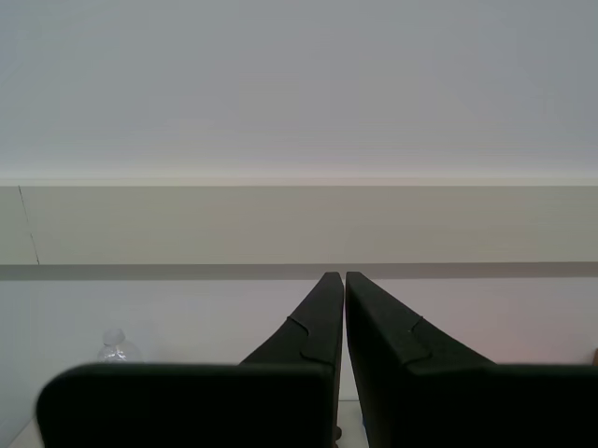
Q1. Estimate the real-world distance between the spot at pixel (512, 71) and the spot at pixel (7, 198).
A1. Around 0.673 metres.

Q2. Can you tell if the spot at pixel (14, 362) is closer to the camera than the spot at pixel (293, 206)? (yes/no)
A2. no

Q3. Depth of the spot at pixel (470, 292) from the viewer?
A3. 0.530 metres from the camera.

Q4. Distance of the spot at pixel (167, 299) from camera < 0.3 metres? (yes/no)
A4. no

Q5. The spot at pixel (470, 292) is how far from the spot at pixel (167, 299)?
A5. 0.454 metres or so.

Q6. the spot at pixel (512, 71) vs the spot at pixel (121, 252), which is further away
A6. The spot at pixel (121, 252).

